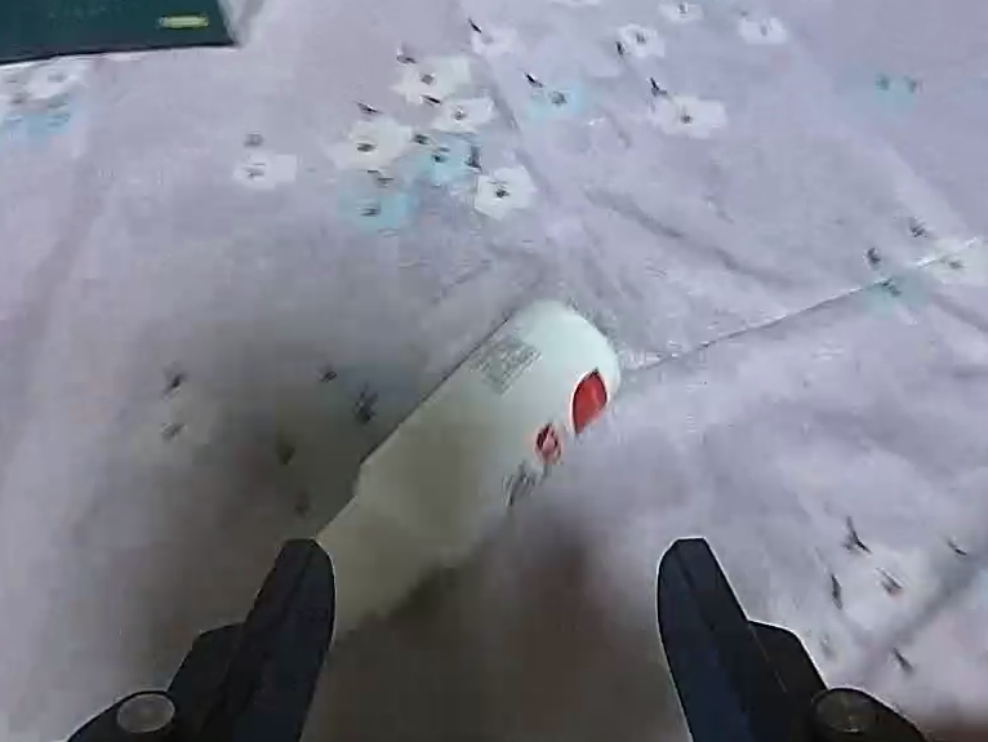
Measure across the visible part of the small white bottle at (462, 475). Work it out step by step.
Actual size ≈ 2.9 cm
Opposite edges: (406, 419), (503, 516)
Size in the image = √((503 − 406)² + (516 − 419)²) = 137 px
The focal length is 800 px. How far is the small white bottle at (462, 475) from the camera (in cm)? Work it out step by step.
Depth = focal length × actual size / size in the image = 800 × 2.9 / 137 = 16.9 cm
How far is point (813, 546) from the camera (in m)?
0.175
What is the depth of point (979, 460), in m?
0.184
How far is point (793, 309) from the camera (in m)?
0.209
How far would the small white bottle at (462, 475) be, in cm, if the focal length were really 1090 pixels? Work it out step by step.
Depth = focal length × actual size / size in the image = 1090 × 2.9 / 137 = 23.1 cm
